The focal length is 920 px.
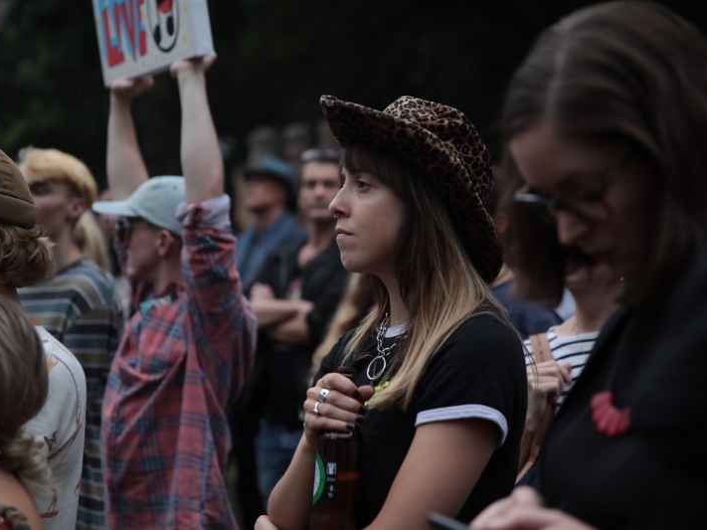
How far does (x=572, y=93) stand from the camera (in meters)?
1.54

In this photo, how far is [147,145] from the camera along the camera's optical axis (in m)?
12.4

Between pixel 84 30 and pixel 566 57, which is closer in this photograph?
pixel 566 57

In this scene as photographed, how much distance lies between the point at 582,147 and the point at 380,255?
1.15 meters

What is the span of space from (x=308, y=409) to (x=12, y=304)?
2.65 feet

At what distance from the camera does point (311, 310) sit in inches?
225

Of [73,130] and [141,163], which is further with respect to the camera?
[73,130]

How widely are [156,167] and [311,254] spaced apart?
6.51 meters

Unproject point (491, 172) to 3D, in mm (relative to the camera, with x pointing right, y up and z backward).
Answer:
(416, 278, -2764)

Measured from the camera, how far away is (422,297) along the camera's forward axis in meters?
2.59

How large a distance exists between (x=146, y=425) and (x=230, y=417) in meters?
2.19

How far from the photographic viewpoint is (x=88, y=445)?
4.23m

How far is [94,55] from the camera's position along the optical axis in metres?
12.5

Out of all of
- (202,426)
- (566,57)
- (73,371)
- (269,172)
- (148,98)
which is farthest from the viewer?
(148,98)

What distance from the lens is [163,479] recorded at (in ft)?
12.7

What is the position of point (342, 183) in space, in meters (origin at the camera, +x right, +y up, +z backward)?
(-0.03, 0.25, -2.80)

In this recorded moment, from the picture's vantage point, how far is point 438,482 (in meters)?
2.26

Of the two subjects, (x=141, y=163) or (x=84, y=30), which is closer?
(x=141, y=163)

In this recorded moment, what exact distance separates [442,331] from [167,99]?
34.0 ft

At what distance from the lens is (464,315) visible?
2.49 metres

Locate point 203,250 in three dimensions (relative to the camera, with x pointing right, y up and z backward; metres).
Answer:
(-0.61, 0.06, -3.75)

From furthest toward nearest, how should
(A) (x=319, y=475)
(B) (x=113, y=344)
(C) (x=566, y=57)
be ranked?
(B) (x=113, y=344) → (A) (x=319, y=475) → (C) (x=566, y=57)

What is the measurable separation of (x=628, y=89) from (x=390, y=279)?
1296mm
